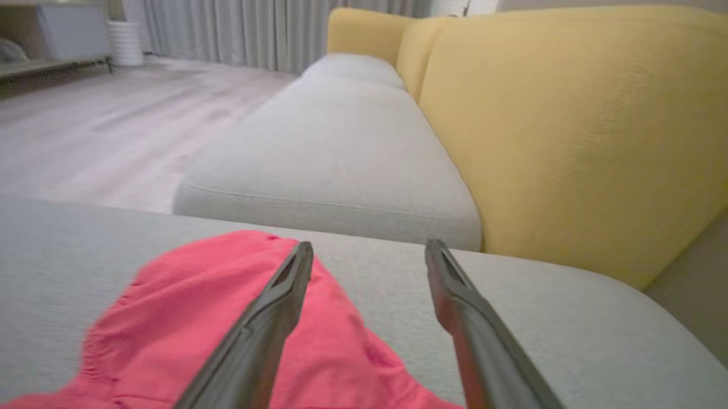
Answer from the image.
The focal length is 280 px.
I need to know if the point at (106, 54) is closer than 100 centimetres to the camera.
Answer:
no
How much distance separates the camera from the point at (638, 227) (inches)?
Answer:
16.0 inches
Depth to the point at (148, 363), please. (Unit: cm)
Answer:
14.8 centimetres
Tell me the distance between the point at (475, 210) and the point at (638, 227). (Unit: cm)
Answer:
23.8 centimetres
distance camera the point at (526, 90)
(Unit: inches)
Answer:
18.7 inches
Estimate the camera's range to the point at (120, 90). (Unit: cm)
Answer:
190.7 centimetres
